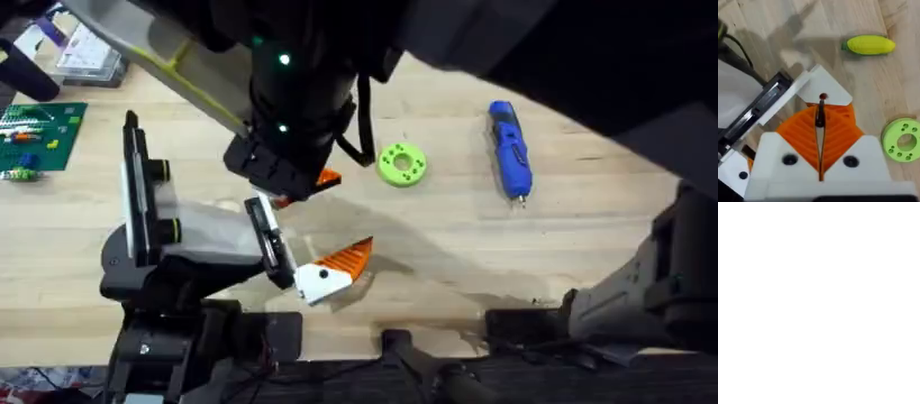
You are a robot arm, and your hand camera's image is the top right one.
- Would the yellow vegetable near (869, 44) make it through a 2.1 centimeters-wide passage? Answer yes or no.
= No
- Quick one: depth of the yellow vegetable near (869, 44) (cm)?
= 34.3
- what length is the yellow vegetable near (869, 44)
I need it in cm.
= 9.0
